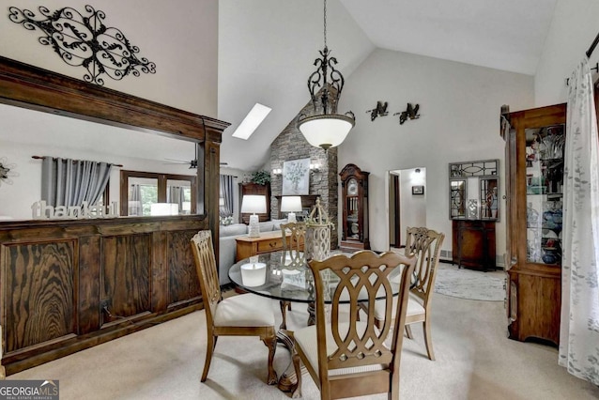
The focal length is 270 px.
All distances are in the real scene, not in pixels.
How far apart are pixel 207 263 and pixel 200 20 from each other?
2.80m

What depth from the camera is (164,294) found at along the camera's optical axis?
285 centimetres

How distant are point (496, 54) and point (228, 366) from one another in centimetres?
517

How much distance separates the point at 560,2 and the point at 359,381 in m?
3.56

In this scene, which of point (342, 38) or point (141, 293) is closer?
point (141, 293)

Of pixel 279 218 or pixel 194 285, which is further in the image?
pixel 279 218

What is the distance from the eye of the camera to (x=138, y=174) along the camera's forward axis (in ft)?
20.6

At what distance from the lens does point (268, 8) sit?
4343 millimetres

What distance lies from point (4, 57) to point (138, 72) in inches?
36.9

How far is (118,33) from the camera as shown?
2461 mm

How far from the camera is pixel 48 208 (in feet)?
7.21

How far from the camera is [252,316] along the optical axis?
188 cm

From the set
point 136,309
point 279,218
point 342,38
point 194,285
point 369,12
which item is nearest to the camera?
point 136,309

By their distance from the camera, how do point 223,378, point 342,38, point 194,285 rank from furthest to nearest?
point 342,38
point 194,285
point 223,378

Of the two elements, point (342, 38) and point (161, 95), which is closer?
point (161, 95)

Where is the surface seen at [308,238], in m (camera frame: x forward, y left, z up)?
(2.15, -0.07, -0.30)

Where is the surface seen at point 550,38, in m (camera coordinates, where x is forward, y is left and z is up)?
(2.94, -2.70, 1.73)

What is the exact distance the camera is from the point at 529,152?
2417mm

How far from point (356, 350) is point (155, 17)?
11.1 ft

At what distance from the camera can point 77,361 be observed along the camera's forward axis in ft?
7.04

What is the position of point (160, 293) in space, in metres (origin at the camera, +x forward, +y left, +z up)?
(2.81, 1.43, -0.96)

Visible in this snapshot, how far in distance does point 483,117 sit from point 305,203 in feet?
13.7

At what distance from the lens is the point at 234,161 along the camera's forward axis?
784cm
